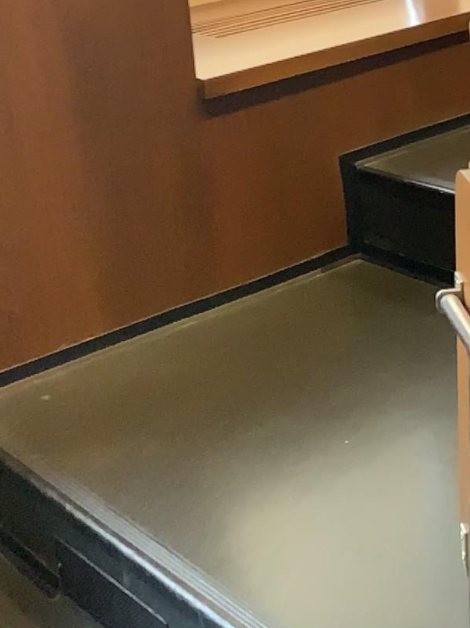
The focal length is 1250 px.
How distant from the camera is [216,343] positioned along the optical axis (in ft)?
7.90

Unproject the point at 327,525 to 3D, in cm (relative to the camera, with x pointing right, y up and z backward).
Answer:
(13, -30, -180)

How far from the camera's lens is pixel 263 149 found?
8.27 feet

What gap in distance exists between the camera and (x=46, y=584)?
199 cm

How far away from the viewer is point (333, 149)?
2643 millimetres

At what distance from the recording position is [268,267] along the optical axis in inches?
103

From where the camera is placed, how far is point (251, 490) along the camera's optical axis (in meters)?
1.91

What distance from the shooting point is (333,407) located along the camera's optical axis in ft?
7.01

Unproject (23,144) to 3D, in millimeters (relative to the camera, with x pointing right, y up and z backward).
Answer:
(-365, 294, -2172)

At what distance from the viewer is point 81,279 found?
2.33m

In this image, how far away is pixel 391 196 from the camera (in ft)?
8.36

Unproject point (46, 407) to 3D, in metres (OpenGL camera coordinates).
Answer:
(-0.32, -0.16, -2.21)
